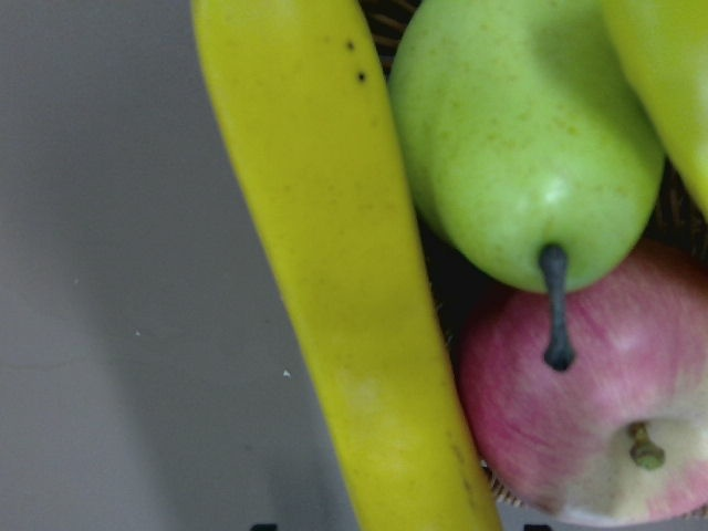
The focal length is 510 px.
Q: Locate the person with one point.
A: I can't see the person here.
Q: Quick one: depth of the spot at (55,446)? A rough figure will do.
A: 241mm
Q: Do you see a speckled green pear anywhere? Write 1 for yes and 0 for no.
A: 1
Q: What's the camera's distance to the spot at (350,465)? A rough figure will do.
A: 133mm
